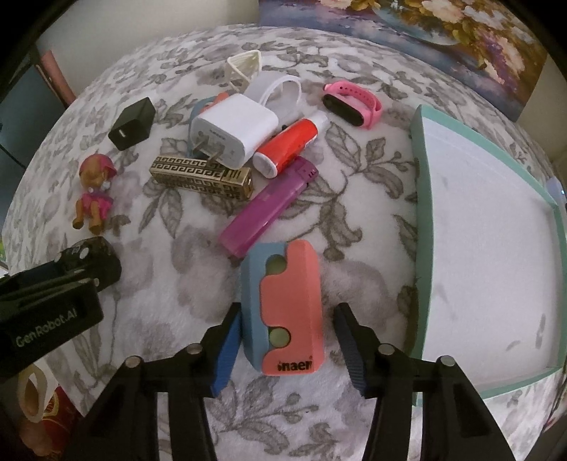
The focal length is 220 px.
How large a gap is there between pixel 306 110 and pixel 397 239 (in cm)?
13.8

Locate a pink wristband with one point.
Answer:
(354,103)

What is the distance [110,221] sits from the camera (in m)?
0.143

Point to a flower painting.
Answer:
(425, 32)

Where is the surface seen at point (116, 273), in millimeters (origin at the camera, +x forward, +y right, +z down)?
(122, -124, 17)

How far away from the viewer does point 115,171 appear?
0.505 ft

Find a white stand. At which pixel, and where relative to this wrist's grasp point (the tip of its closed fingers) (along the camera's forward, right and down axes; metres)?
[245,69], offset (0.010, -0.038, -0.193)

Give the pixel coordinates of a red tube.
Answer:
(291, 145)

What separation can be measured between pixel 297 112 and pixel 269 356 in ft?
0.625

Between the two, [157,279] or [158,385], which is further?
[157,279]

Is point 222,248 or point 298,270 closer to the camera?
point 298,270

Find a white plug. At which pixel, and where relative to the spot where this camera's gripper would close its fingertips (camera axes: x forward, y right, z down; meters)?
(233, 131), offset (-0.023, -0.031, -0.103)

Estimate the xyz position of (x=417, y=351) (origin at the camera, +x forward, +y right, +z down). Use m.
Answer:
(0.090, 0.068, 0.053)

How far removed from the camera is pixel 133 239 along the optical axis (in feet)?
0.452

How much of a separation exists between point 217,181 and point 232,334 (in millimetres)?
92

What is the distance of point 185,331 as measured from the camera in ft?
0.394

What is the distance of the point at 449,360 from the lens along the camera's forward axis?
6.0 cm

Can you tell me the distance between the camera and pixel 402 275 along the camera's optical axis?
12.8 centimetres

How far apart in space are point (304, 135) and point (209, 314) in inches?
5.24

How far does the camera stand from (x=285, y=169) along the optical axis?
13.8cm

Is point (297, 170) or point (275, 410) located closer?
point (275, 410)

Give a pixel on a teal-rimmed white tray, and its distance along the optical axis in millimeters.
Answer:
(423, 227), 119 millimeters

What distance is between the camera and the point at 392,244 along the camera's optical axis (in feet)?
0.438
